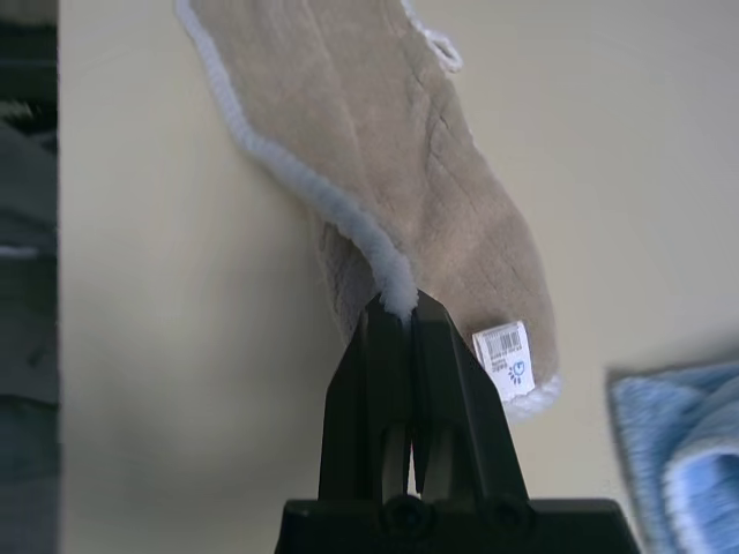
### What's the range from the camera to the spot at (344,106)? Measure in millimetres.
Approximately 232 mm.

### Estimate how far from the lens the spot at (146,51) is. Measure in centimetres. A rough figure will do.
Approximately 22 cm.

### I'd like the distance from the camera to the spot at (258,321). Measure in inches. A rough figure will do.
Approximately 8 in.

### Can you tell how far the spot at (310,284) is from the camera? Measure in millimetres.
Approximately 217 mm.

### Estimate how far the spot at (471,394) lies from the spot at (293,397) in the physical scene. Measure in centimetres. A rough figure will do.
Approximately 13 cm.

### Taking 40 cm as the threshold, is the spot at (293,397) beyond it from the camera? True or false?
False.

